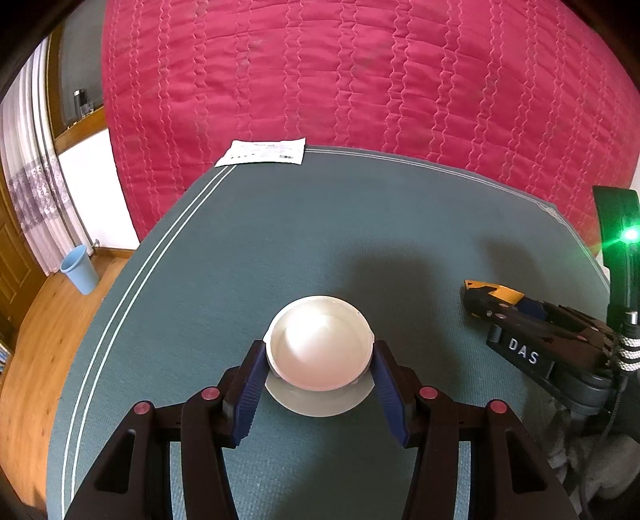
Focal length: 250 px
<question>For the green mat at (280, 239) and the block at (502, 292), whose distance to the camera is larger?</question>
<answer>green mat</answer>
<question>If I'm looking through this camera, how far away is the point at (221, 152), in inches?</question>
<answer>17.9</answer>
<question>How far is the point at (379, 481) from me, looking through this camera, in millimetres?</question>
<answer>103</answer>
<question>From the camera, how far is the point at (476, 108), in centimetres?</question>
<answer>33.9</answer>
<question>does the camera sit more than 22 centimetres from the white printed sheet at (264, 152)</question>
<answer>Yes.</answer>
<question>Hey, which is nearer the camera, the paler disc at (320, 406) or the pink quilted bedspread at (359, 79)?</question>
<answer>paler disc</answer>
